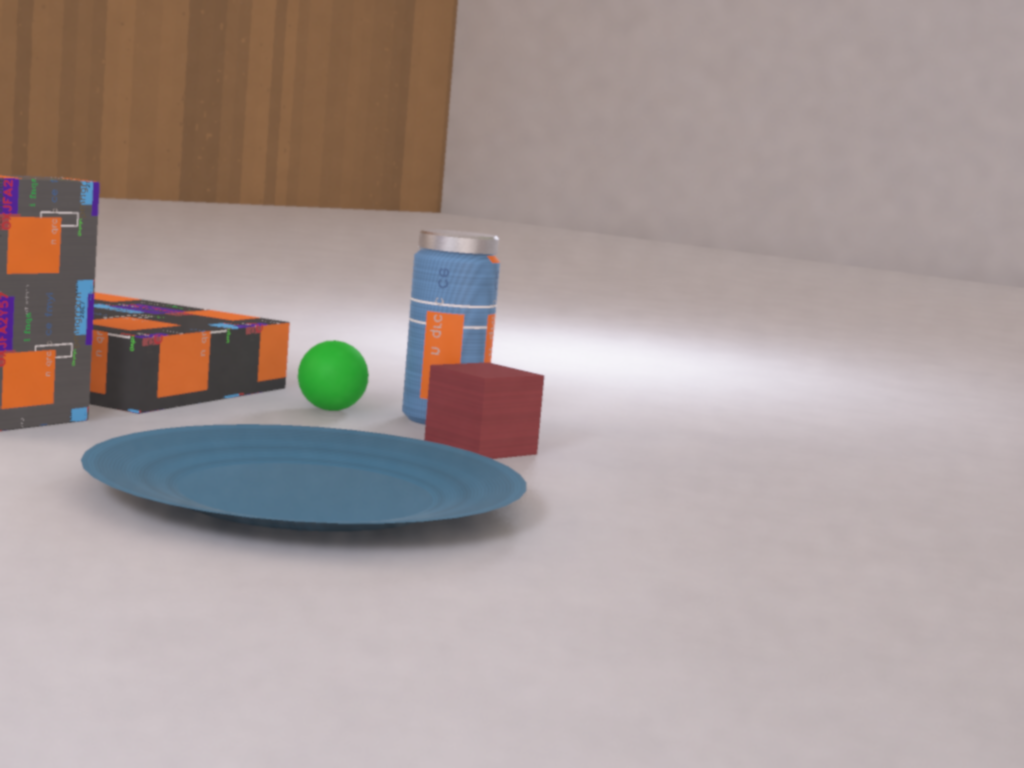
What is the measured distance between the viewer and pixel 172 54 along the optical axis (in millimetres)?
4222

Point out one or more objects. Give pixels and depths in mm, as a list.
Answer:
- plate [303,475]: 952 mm
- jar [449,308]: 1162 mm

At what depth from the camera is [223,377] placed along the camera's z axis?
3.978ft

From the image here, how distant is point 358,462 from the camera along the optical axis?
99.3 centimetres

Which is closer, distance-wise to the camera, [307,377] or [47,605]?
[47,605]

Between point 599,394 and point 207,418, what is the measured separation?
42.6 centimetres

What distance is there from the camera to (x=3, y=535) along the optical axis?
0.772m

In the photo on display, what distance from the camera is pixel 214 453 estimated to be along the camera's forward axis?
3.184 ft

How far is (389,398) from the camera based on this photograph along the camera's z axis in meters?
1.294

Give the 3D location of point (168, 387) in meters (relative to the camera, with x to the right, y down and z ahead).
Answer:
(-0.262, 0.003, 1.151)

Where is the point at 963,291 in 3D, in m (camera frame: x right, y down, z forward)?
(1.032, -0.211, 3.443)

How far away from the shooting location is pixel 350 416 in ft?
3.913

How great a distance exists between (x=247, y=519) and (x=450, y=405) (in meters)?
0.286

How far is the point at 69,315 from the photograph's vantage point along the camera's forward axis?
1.053 meters

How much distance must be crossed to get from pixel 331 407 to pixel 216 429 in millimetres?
196

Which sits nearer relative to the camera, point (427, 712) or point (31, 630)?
point (427, 712)

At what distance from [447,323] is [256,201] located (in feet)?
11.408

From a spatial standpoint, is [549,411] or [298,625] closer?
[298,625]
